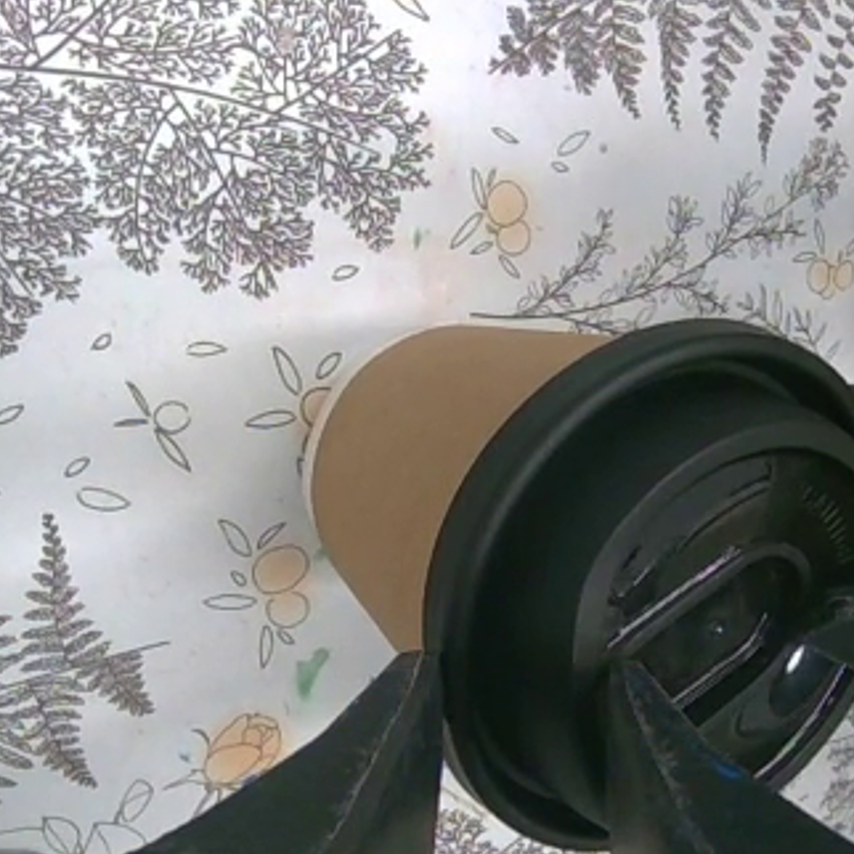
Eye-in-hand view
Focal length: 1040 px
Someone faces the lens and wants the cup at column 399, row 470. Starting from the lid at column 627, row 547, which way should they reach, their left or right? Right
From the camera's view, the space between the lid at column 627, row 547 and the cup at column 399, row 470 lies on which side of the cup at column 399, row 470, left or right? Right
